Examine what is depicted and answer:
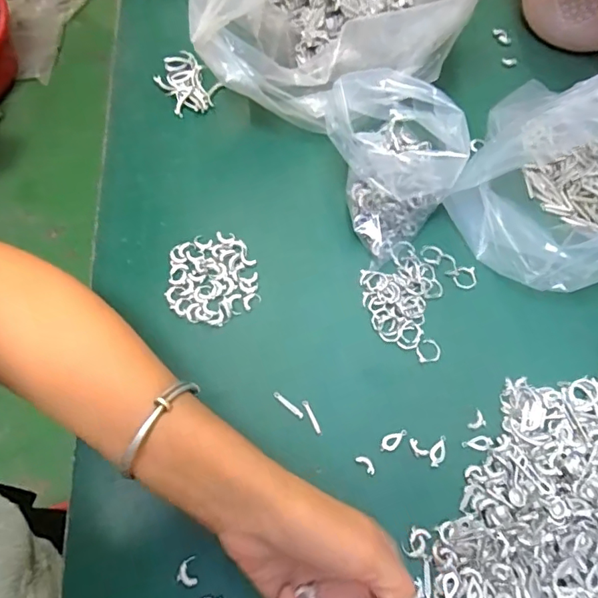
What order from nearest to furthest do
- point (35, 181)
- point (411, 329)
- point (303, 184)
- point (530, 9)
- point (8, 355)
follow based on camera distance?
point (8, 355)
point (411, 329)
point (303, 184)
point (530, 9)
point (35, 181)

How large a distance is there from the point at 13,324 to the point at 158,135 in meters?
0.225

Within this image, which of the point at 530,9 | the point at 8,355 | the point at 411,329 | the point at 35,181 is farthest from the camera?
the point at 35,181

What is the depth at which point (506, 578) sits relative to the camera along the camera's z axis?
29.8 cm

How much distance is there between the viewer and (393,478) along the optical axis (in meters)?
0.331

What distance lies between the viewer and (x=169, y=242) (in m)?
0.397

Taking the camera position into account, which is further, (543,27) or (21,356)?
(543,27)

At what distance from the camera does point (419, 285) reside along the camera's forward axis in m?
0.383

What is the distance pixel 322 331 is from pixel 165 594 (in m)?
0.191

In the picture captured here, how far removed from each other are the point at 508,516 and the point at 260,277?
0.231m

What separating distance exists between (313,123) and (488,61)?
0.646ft

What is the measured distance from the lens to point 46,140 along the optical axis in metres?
1.340

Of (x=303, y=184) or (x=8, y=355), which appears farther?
(x=303, y=184)

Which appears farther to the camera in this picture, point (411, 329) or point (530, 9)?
point (530, 9)

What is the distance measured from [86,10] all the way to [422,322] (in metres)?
1.532

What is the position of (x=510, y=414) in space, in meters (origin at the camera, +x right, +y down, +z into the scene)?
(0.146, 0.080, 0.347)

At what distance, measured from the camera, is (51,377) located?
0.908 feet

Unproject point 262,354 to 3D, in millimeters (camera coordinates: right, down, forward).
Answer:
(-25, 39, 364)

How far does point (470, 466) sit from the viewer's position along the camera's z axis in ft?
1.094

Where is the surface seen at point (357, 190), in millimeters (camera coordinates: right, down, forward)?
(45, -82, 389)

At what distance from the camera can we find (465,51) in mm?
477

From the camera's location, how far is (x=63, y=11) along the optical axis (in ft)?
4.834

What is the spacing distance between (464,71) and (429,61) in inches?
2.84
